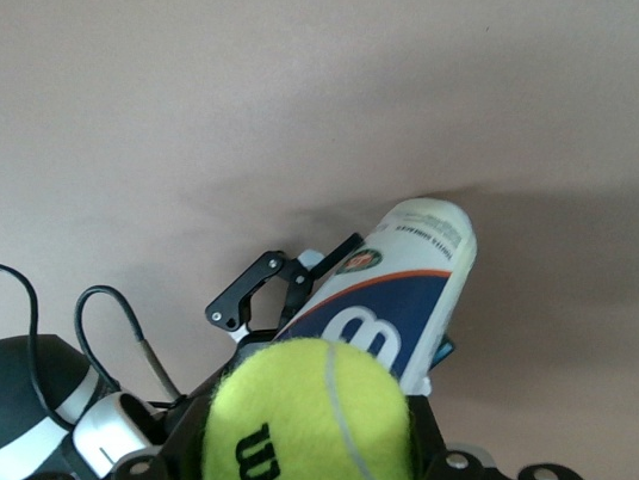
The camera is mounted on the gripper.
Input: Give the 3D distance separating point <143, 99> and point <628, 342>. Answer in a sentence.
Output: The distance of point <143, 99> from point <628, 342> is about 44.9 cm.
Input: Is point <354, 302> less than 9.7 cm out from the lens?
Output: no
Input: Point <121, 42> is how far from the camera? Answer in a sentence.
Output: In camera coordinates, point <121, 42> has a depth of 41.7 cm.
Input: Verify: point <579, 211> has smaller depth from the camera than point <22, 190>.
Output: yes
Input: Quick one: depth of point <143, 99>? Answer in a sentence.
Output: The camera sees point <143, 99> at a depth of 43.2 cm.
Input: If I'm looking through this camera, how far away is point <628, 342>? Answer in a sentence.
Output: Point <628, 342> appears at a camera distance of 31.7 cm.
Input: Give the depth of point <521, 8> relative to the camera. Answer in a sentence.
Output: The depth of point <521, 8> is 26.6 cm.
Input: need distance point <22, 190> to point <579, 211>
Answer in a sentence.
Output: Measured point to point, point <22, 190> and point <579, 211> are 61.6 cm apart.
